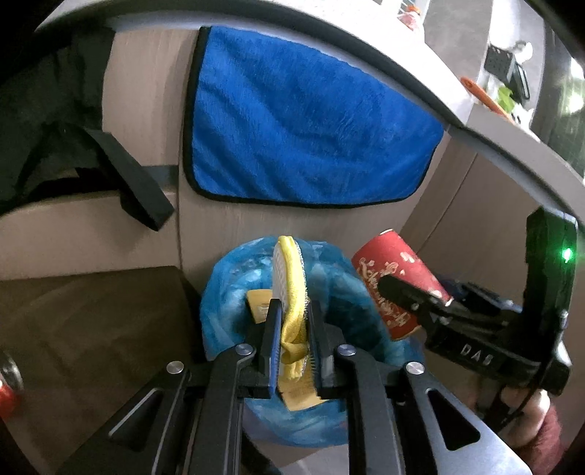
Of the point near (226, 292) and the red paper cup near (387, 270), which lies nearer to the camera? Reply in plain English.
Between the point near (226, 292) and the red paper cup near (387, 270), the one that comes first in depth is the red paper cup.
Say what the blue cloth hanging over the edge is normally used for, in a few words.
Drying or wiping things.
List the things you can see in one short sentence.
I see a blue cloth with dark edging, a round blue container with a yellow and white object above it, a red patterned cup-like object, a black strap and a black gripper.
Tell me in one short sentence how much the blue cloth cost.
I can't tell what the blue cloth cost from the photo.
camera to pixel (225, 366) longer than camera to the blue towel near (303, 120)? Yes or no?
No
